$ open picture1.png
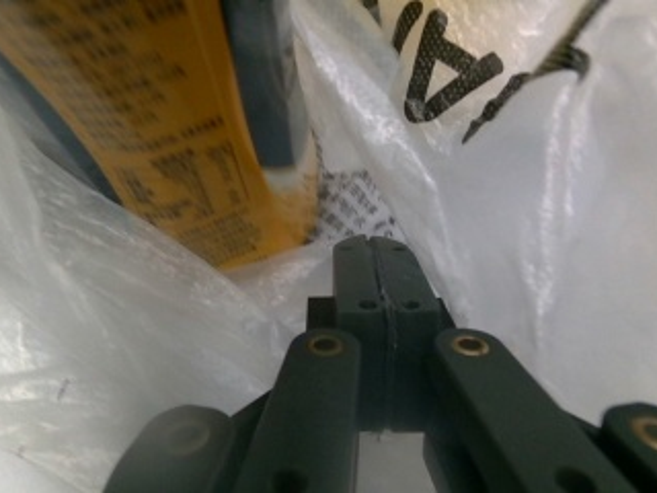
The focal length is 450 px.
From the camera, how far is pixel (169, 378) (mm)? 123 mm
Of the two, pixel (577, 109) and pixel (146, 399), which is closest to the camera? Pixel (146, 399)
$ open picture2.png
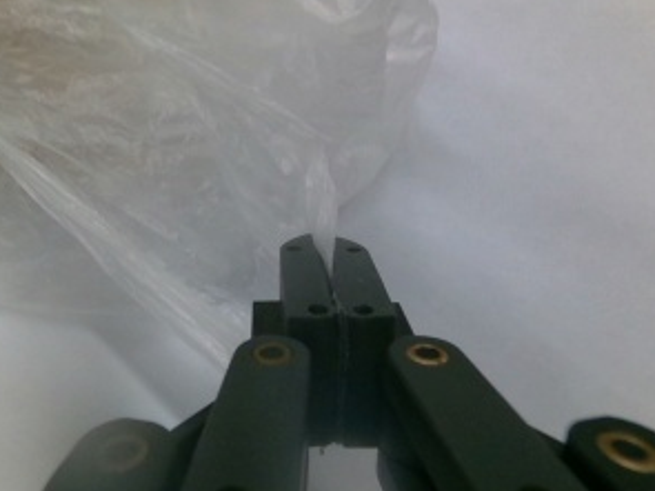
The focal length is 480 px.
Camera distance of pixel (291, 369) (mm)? 66 mm
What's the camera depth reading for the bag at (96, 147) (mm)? 170 mm
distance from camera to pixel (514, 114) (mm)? 197 mm
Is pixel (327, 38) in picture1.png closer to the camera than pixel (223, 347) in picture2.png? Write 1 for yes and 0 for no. 0
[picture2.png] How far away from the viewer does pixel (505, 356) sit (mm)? 144 mm
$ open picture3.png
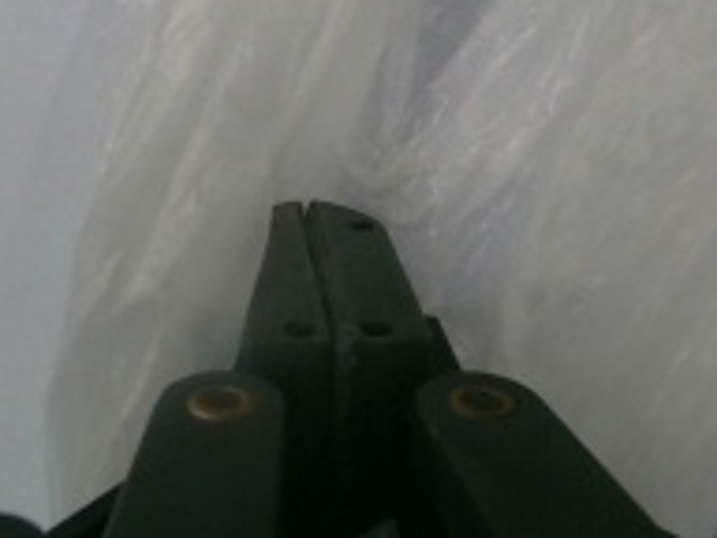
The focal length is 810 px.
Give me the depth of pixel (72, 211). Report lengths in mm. 117 mm
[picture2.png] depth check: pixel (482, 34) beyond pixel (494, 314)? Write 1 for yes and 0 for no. 1
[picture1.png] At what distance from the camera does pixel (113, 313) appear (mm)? 128 mm
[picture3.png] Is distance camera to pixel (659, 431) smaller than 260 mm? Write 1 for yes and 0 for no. 1
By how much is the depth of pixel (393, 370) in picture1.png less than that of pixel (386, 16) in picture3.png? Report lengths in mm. 39 mm
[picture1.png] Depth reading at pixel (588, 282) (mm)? 146 mm
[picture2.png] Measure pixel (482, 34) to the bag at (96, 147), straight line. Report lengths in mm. 174 mm
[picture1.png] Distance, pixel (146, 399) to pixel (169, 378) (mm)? 8 mm
